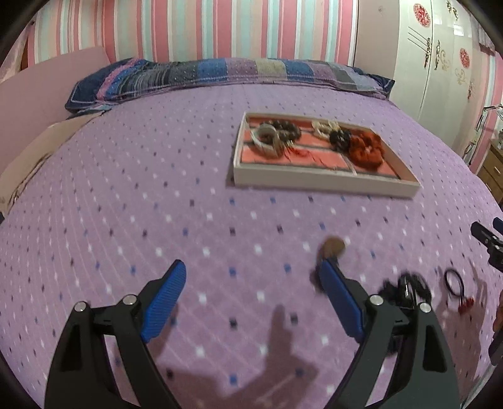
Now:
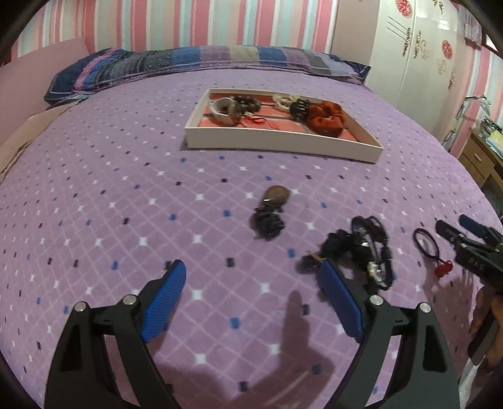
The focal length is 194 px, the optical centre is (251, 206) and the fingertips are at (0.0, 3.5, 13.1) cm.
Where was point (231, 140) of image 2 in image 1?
[280, 178]
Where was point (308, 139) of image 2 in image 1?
[355, 180]
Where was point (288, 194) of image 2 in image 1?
[343, 246]
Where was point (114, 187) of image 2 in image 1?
[157, 229]
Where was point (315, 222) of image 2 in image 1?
[366, 273]
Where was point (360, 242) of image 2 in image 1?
[404, 292]
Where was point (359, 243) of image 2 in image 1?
[404, 296]
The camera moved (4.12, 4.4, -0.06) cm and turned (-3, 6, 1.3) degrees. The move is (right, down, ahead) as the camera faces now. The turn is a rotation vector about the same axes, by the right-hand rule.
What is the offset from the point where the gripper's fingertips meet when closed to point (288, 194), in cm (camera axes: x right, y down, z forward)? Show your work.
Same point in image 1: (343, 246)
Lens distortion: too large to triangulate
Depth by eye ≈ 20.5 cm
Right of the camera = (x - centre x) × depth / focal length = (288 - 251) × 20.5 / 194 = 3.9 cm
Down from the camera = (y - centre y) × depth / focal length = (194 - 206) × 20.5 / 194 = -1.3 cm
Offset = (right, down, depth) - fingertips = (3.9, -1.3, 20.5) - (0.0, 3.5, 13.1) = (3.9, -4.8, 7.4) cm
Between the fingers? no
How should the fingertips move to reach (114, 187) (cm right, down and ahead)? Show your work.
Same point in image 1: (157, 229)
Lens distortion: too large to triangulate
Depth by eye ≈ 20.4 cm
Right of the camera ≈ -17.8 cm
Down from the camera ≈ -2.5 cm
Offset = (right, down, depth) - fingertips = (-17.8, -2.5, 20.4) - (0.0, 3.5, 13.1) = (-17.8, -6.0, 7.3) cm
Between the fingers? no
